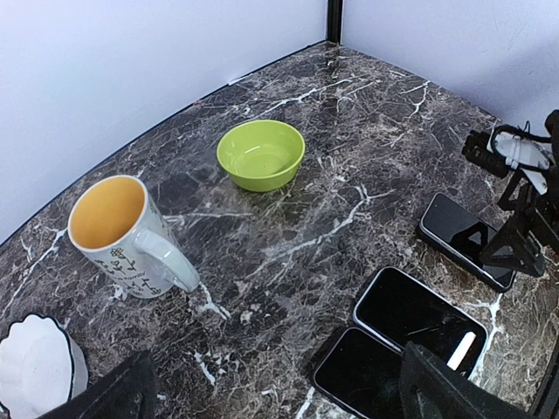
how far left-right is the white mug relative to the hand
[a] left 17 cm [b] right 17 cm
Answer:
[a] left 17 cm
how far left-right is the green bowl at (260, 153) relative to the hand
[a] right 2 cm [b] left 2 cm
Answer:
[b] left 2 cm
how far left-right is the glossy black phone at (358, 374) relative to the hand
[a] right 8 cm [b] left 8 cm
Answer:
[a] right 8 cm
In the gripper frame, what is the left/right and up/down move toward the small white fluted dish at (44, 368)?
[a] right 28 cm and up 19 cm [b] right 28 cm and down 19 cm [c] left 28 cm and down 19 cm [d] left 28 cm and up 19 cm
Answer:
[c] left 28 cm and down 19 cm
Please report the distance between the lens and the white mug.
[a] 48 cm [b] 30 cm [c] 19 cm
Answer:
[b] 30 cm
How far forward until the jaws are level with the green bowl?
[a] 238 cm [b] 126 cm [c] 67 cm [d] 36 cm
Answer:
[d] 36 cm
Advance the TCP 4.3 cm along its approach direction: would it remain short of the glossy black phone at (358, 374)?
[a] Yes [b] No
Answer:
[a] Yes
